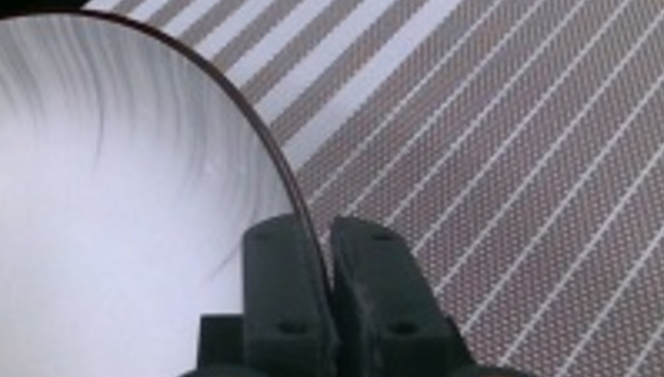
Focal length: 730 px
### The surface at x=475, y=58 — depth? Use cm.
25.9 cm

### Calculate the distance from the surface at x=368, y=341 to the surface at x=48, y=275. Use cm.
12.3 cm

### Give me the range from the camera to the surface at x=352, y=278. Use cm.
9.0 cm

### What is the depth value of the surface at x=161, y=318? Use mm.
162 mm

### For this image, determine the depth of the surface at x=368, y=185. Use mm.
233 mm

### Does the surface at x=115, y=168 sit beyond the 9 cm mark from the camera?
Yes

